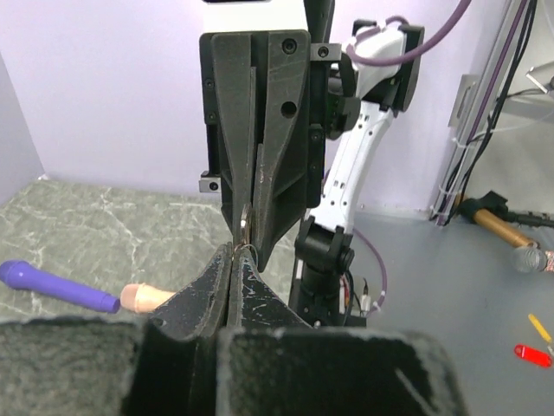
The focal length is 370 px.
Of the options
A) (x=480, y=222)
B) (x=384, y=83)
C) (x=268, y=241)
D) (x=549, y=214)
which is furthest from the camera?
(x=549, y=214)

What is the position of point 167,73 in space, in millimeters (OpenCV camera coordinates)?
(-232, -285, 776)

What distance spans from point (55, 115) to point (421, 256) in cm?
88.9

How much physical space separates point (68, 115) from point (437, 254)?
2.899 ft

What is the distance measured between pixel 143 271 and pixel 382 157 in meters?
0.553

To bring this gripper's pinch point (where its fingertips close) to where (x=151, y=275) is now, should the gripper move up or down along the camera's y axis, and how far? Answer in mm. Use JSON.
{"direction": "down", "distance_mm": 107}

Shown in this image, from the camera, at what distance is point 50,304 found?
0.613 m

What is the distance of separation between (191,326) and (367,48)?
442 mm

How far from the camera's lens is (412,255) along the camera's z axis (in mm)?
762

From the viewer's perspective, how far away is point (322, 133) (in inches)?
8.66

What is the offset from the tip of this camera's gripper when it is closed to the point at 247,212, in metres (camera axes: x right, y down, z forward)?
(0.003, -0.016, 0.018)

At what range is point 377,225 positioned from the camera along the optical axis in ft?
2.737

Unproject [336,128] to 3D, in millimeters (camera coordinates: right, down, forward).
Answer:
(54, -74, 352)

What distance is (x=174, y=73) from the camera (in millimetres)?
773

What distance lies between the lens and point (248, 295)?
0.094 meters

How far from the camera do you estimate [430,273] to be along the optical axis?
721 mm

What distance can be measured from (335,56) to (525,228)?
0.830 metres

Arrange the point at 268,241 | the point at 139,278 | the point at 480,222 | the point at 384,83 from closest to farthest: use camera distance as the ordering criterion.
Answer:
the point at 268,241 → the point at 384,83 → the point at 139,278 → the point at 480,222

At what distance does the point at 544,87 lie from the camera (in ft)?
1.716

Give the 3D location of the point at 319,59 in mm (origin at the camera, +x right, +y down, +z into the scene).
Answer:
(23, -82, 208)

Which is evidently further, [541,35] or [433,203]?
[433,203]

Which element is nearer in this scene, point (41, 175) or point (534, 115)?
point (534, 115)

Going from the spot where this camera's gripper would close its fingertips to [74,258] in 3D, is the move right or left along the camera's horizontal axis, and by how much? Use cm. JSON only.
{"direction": "left", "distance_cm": 38.1}

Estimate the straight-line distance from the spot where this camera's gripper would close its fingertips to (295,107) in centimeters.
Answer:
8.4

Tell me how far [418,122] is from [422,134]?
2.9 cm

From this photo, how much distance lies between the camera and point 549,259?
0.711 meters

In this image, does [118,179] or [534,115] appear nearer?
[534,115]
